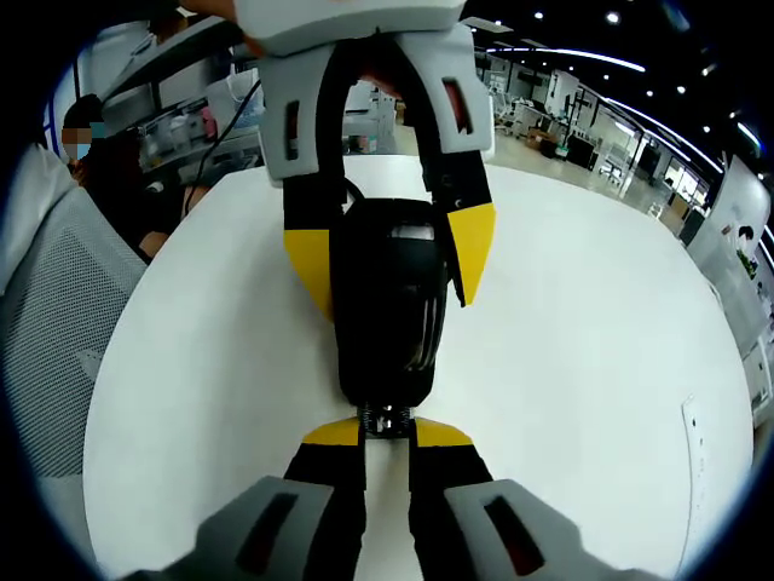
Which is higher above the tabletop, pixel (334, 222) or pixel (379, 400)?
Pixel (334, 222)
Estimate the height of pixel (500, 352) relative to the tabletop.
0 millimetres
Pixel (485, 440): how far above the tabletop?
0 millimetres
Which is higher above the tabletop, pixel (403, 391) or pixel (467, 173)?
Pixel (467, 173)
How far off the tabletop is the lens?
139 millimetres
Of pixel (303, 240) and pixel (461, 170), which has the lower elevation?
Pixel (303, 240)
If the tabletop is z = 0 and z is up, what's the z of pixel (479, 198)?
94 millimetres
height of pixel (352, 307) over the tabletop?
61 millimetres
